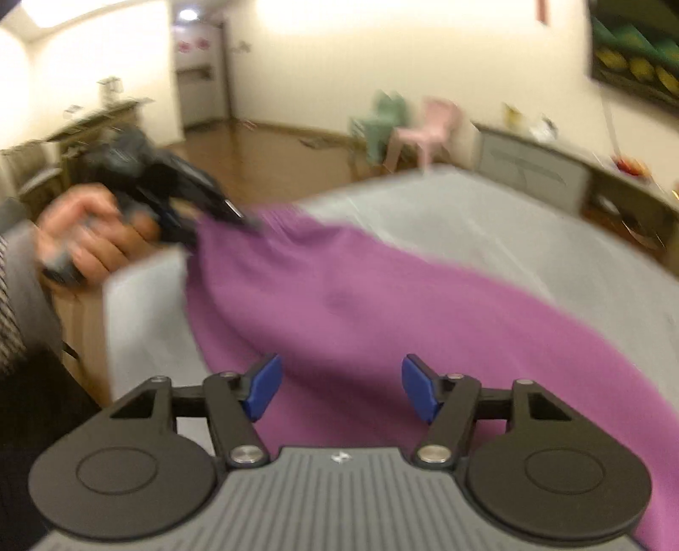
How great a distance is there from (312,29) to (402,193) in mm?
3275

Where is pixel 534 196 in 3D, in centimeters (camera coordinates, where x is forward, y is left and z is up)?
(133.4, -98.4, 45.9)

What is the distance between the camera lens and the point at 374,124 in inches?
86.42

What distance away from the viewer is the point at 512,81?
1405 mm

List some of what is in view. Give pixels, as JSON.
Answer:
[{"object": "purple garment", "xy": [382, 305]}]

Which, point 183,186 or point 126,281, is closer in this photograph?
point 183,186

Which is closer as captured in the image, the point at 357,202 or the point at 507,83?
the point at 357,202

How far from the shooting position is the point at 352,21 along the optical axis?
2.090 m

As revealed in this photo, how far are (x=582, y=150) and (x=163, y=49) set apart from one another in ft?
15.406

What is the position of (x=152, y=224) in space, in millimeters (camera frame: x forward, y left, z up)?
(248, 169, 58)

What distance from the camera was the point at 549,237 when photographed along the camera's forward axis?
38.3 cm

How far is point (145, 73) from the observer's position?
2.889 meters

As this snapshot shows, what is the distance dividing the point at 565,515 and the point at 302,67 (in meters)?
3.838

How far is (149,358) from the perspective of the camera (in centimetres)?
24.2

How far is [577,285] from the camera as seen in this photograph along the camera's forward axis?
0.296m

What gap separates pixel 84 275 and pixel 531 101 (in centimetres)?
208.2

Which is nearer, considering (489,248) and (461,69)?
(489,248)

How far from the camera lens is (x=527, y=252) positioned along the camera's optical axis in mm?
348
